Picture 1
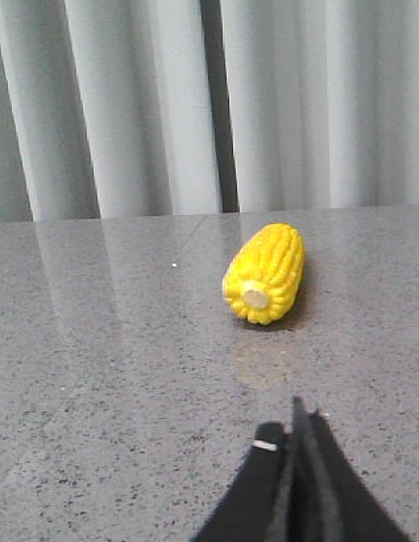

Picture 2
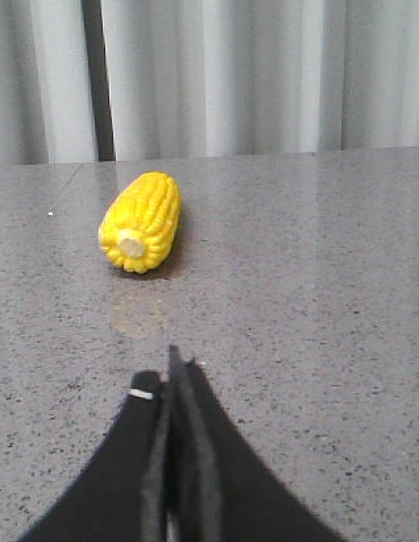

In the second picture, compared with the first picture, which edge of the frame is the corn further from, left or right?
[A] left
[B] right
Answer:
[B]
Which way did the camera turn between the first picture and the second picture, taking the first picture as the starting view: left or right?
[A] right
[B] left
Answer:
[A]
